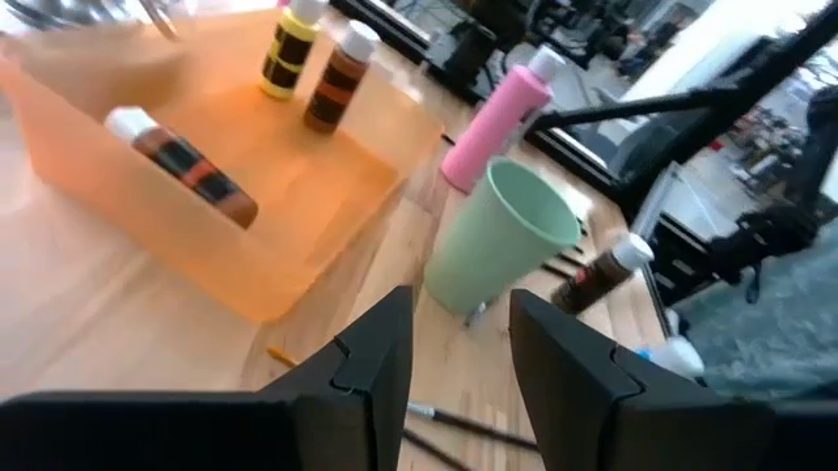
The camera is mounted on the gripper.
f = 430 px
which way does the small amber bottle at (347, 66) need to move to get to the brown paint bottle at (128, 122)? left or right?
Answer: left
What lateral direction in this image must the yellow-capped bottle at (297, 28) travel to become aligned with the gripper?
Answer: right
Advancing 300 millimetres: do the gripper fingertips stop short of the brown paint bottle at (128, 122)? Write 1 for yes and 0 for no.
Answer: 0
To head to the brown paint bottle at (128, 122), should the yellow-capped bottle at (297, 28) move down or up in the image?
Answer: down
